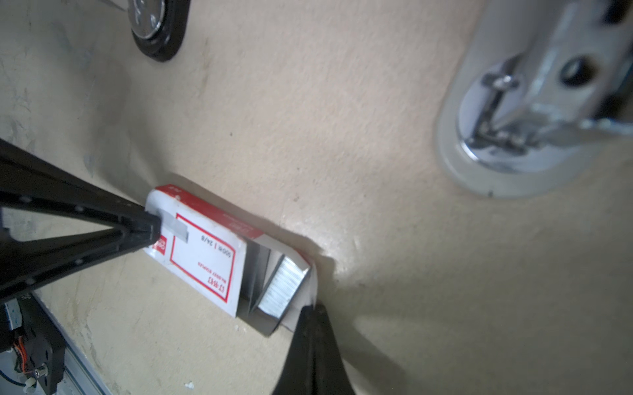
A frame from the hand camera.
Align with the staples at <283, 287>: left or right?
left
Compute the lateral displacement of the inner tray at <269, 325> from the center of the fingertips. Roughly is fine. Spell it out.
left two centimetres
How much should the hand move up or down, in its own frame, to line up with the staples at <283, 287>? Roughly is fine. Spell it out.
up one centimetre
